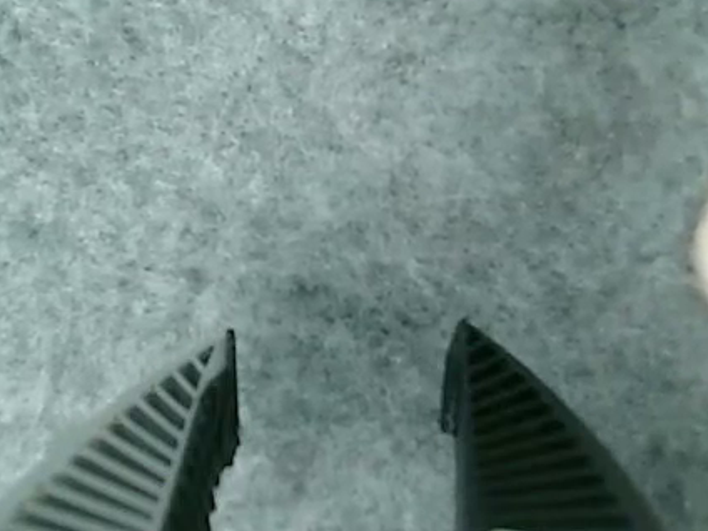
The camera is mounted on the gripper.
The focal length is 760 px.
Taking depth into account, the surface at x=174, y=486 and the surface at x=630, y=403 are 8.2 cm apart.
Straight-line distance, the surface at x=222, y=62 to the surface at x=441, y=129: 3.8 cm.
From the viewpoint of this photo, the surface at x=630, y=403 is 13.5 cm away.
The nearer to the camera, of the surface at x=222, y=62 and the surface at x=174, y=486, is the surface at x=174, y=486.
The surface at x=359, y=151 and the surface at x=583, y=278 sit about 4.3 cm from each other.
The photo places the surface at x=441, y=129 at a depth of 12.7 cm.
The range from the camera to the surface at x=359, y=151 is 12.5 cm.
